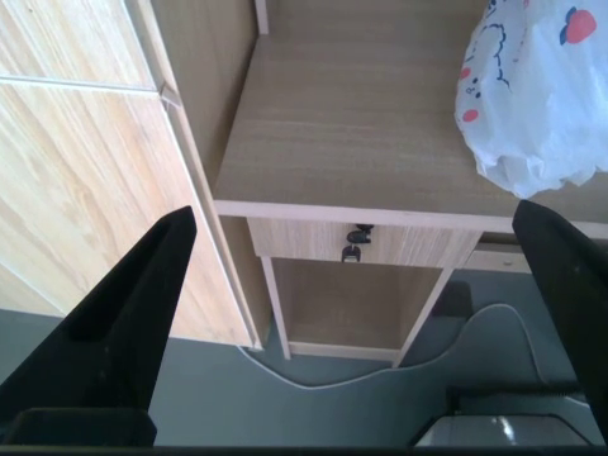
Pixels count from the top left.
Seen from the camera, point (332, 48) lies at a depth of 25.1 in.
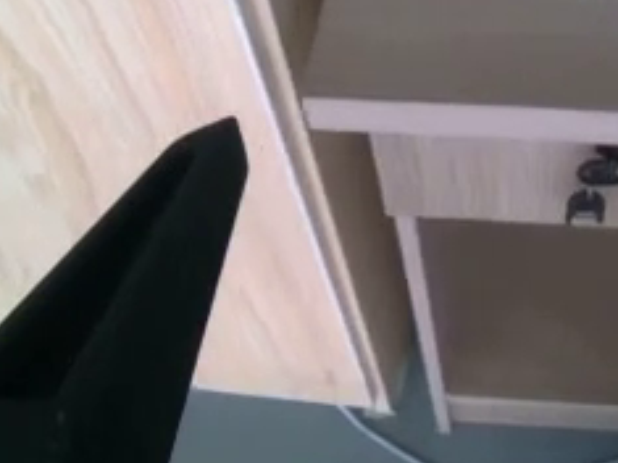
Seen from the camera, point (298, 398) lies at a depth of 41.8 in.
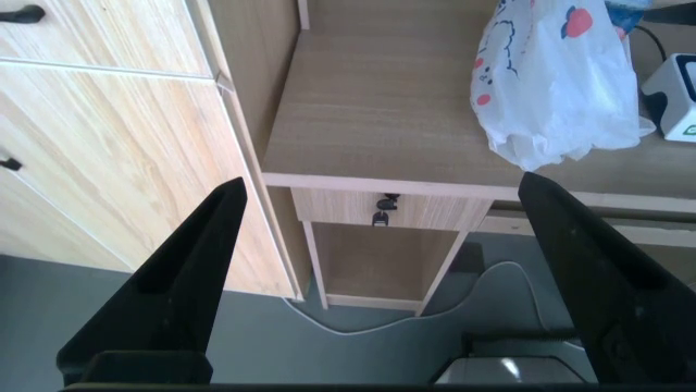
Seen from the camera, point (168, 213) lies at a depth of 27.0 in.
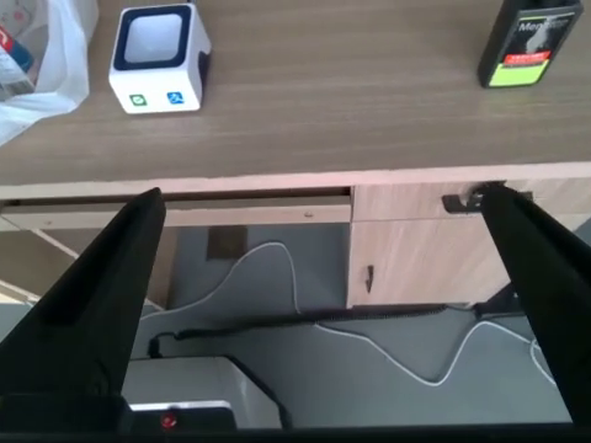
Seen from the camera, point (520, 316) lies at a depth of 41.6 in.
